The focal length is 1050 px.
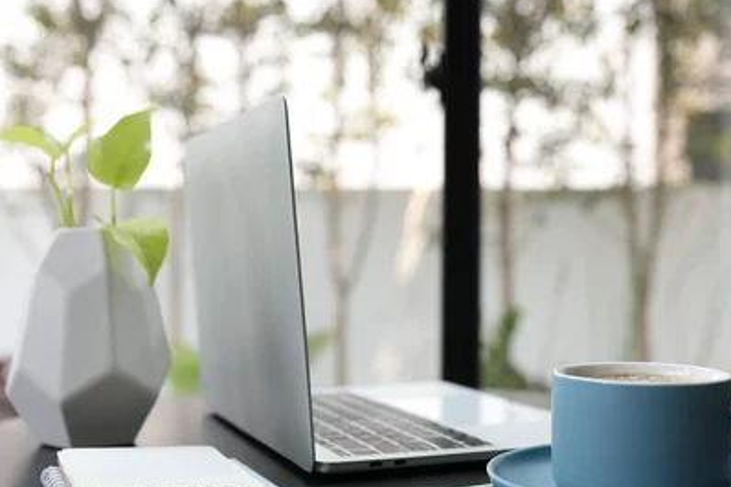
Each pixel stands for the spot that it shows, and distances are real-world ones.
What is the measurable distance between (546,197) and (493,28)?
0.31 m

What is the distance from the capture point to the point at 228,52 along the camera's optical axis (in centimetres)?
170

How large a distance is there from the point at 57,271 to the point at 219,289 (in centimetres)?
17

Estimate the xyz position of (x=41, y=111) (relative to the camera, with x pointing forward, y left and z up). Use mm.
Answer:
(1617, 495, 202)

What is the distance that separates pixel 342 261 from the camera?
71.5 inches

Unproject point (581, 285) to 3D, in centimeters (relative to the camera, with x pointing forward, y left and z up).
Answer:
(184, -38, -7)

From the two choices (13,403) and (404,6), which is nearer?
(13,403)

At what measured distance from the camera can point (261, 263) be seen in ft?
2.88

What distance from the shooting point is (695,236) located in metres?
1.72

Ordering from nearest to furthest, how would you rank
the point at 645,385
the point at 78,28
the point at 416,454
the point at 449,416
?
the point at 645,385 → the point at 416,454 → the point at 449,416 → the point at 78,28

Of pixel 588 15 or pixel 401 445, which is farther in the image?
pixel 588 15

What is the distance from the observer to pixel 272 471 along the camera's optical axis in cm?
86

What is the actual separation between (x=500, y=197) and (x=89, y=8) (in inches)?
29.9

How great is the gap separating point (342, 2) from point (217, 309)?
0.84 m

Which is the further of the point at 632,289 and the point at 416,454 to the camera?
the point at 632,289

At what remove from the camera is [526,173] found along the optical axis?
187 centimetres

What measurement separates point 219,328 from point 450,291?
0.79 m

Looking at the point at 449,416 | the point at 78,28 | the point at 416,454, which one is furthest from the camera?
the point at 78,28

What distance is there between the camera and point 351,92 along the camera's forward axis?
1.78 metres

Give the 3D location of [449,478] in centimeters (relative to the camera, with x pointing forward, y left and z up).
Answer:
(82, -7, -18)

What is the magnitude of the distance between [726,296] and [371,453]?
1007mm

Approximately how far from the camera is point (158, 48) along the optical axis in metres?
1.66

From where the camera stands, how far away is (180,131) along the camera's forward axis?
5.52 ft
